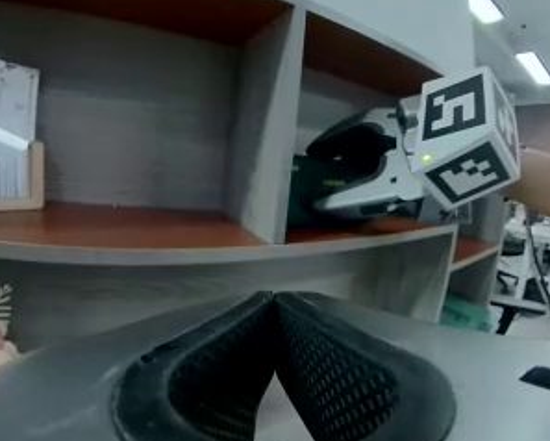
Along the camera's viewing axis, the shelf at 93,223 is 21.8 cm out.
Between pixel 73,219 and pixel 473,306, the lens is nearest to pixel 73,219.
Looking through the camera, pixel 117,226 is about 22.2 cm away.
Measured from the camera, pixel 443,202 is 21.9 cm away.
The distance between the lens and pixel 287,182 is 24.4 cm.
From the lens, pixel 321,176 is about 29.9 cm away.
In this image, the depth of pixel 184,41 is roughly 27.6 cm.
